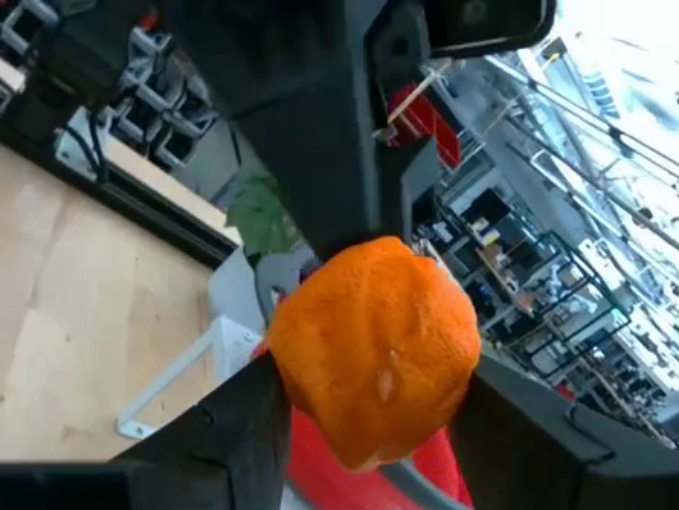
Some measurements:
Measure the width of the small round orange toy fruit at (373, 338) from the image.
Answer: Roughly 0.04 m.
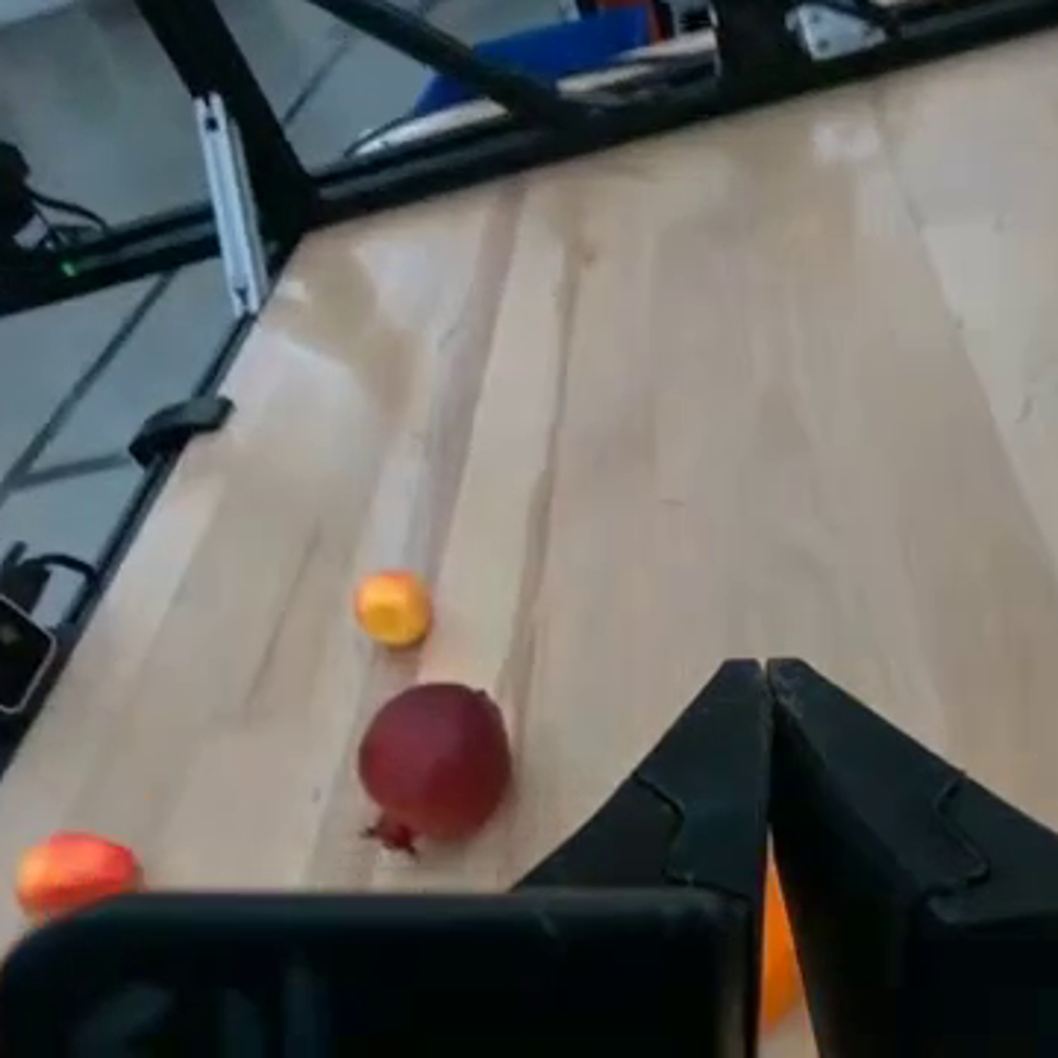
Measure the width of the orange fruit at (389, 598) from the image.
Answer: Roughly 0.03 m.
